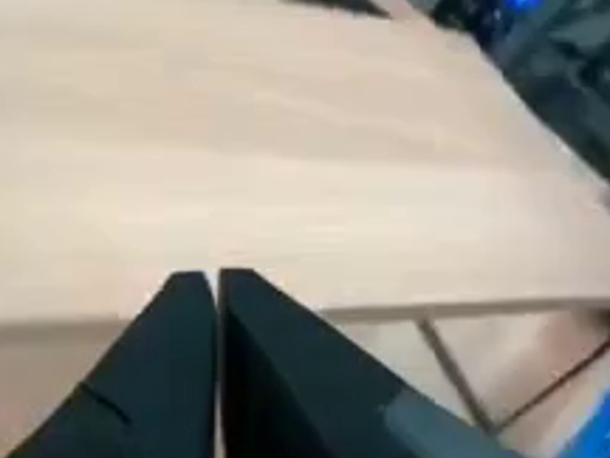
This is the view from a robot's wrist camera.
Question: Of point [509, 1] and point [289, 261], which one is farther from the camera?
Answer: Of point [289, 261] and point [509, 1], the camera is farther from point [509, 1].

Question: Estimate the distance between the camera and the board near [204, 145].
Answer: From the look of it, the board near [204, 145] is 375 mm from the camera.

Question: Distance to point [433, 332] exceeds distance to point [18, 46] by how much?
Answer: Relative to point [18, 46], point [433, 332] is further back by 308 mm.

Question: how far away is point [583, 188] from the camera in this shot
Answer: The camera is separated from point [583, 188] by 559 mm.

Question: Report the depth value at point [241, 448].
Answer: The camera is separated from point [241, 448] by 90 mm.

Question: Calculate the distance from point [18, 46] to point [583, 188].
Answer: The direct distance between point [18, 46] and point [583, 188] works out to 346 mm.

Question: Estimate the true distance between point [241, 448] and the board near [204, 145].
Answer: The distance of point [241, 448] from the board near [204, 145] is about 292 mm.

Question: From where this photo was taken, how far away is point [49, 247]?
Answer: Along the camera's viewing axis, point [49, 247] is 289 mm out.

